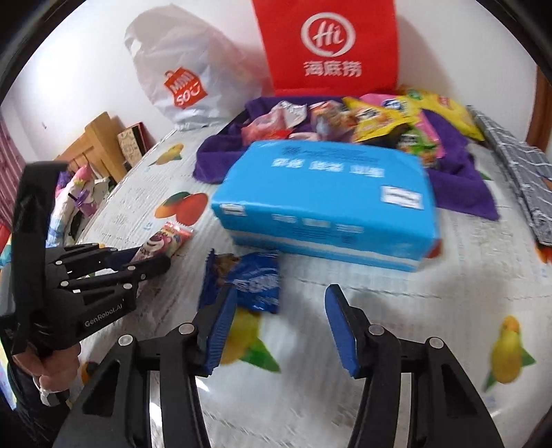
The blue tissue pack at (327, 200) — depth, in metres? 0.124 m
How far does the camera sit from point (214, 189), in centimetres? 24.5 cm
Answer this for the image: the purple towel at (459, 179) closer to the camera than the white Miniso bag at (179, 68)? yes
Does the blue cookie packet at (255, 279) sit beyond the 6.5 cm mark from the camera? yes
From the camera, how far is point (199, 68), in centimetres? 27.0 cm
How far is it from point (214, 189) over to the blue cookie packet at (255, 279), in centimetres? 14.6 cm
